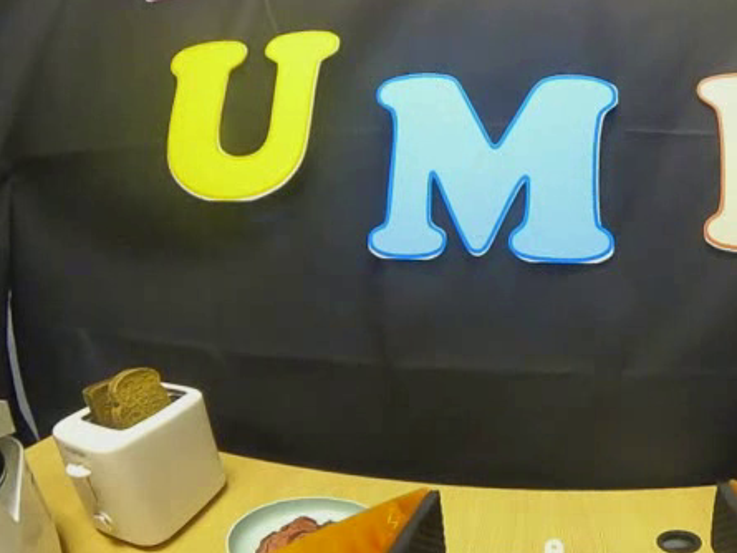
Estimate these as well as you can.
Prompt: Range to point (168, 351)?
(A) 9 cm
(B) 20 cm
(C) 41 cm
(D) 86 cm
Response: D

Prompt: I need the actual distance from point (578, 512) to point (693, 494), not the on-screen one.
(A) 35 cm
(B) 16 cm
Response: B

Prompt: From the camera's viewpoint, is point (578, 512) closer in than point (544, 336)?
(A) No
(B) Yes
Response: B

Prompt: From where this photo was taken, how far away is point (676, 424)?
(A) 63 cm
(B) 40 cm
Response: A

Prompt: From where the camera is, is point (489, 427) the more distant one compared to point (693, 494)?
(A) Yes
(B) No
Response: A

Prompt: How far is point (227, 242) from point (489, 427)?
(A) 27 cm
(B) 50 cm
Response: B

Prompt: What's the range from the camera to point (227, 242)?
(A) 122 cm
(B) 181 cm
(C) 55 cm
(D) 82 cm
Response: D

